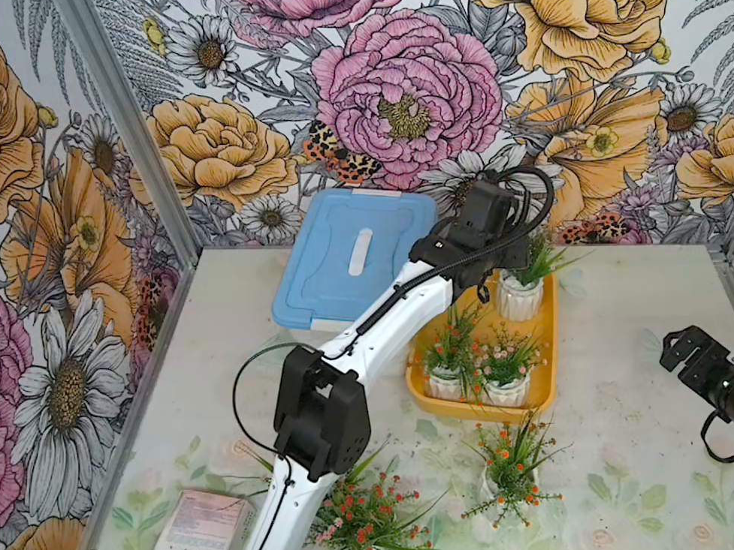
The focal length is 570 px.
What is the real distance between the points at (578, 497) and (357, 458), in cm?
43.2
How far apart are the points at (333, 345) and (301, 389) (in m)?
0.057
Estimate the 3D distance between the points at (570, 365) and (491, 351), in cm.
22.0
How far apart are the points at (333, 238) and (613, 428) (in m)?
0.593
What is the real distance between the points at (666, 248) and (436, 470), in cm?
72.3
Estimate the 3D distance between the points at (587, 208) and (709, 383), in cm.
59.1
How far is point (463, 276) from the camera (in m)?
0.703
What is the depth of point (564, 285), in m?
1.177
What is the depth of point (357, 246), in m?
0.994
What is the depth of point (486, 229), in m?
0.738
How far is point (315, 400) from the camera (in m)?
0.634
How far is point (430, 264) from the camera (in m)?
0.693
